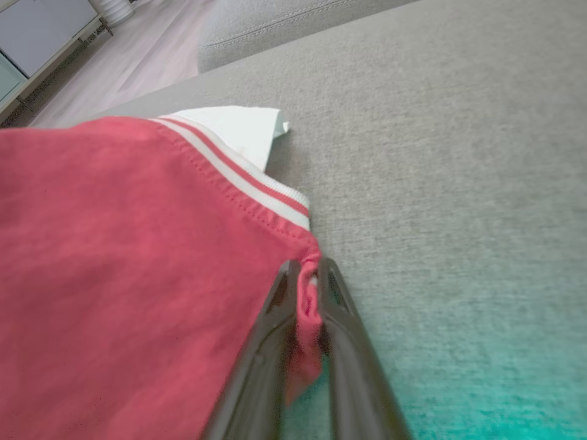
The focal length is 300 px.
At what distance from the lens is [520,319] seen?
0.073 metres

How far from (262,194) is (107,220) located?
0.164 ft

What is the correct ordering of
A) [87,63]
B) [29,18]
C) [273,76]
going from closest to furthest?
[273,76]
[29,18]
[87,63]

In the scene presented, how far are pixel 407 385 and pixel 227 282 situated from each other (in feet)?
0.192

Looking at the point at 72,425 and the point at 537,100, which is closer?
the point at 72,425

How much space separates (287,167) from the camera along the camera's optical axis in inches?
5.46

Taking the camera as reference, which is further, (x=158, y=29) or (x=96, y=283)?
(x=158, y=29)

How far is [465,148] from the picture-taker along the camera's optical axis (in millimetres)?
111

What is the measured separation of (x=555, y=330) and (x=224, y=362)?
0.086 meters

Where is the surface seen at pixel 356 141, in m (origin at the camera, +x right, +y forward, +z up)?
(0.028, 0.133, 0.034)

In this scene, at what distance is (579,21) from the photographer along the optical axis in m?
0.137

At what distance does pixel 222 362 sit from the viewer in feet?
0.264

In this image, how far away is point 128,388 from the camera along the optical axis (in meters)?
0.073

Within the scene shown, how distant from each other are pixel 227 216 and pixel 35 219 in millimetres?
53

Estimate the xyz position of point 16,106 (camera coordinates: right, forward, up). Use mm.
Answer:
(-1892, 2097, 779)

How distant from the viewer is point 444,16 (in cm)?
18.4

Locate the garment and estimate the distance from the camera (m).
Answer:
(95, 244), 0.085 m

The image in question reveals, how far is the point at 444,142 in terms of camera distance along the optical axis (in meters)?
0.116
